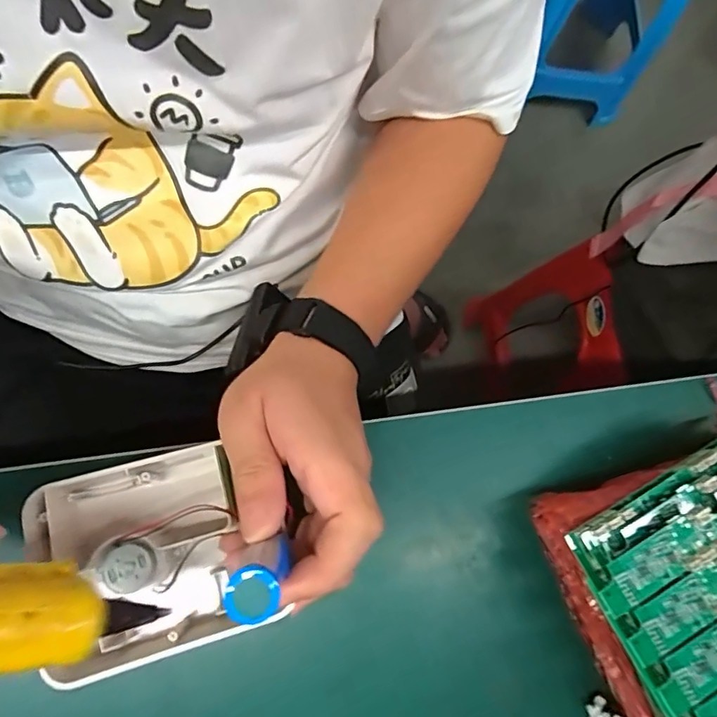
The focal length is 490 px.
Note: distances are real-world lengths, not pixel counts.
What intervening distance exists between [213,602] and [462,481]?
0.582ft

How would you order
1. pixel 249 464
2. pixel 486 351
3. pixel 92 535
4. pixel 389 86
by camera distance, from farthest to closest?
pixel 486 351, pixel 389 86, pixel 92 535, pixel 249 464

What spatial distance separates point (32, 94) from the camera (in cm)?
24.2

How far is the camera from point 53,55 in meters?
0.233

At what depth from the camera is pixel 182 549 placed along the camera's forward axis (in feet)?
0.901

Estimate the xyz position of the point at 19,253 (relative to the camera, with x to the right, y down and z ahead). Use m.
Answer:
(-0.235, -0.073, 0.338)

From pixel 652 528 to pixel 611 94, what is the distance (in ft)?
4.624

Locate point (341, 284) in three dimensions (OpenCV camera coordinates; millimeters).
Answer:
(-12, -53, 348)

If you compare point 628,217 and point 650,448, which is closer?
point 650,448

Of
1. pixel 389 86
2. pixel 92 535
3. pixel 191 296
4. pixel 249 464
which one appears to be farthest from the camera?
pixel 191 296

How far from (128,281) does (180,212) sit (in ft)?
0.202

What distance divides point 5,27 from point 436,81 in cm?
22.6

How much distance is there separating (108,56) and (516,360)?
0.862m

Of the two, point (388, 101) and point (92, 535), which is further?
point (388, 101)

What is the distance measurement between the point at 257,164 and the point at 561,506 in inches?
11.49

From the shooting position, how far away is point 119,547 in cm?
25.3

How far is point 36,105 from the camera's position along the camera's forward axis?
9.72 inches

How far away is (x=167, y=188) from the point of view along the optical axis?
1.070 feet

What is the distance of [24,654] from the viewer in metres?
0.170

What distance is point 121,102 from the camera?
0.846 ft

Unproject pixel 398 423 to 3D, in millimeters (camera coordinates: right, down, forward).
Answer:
(29, 46, 347)

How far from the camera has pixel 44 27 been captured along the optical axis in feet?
0.737

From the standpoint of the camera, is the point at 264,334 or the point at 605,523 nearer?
the point at 605,523
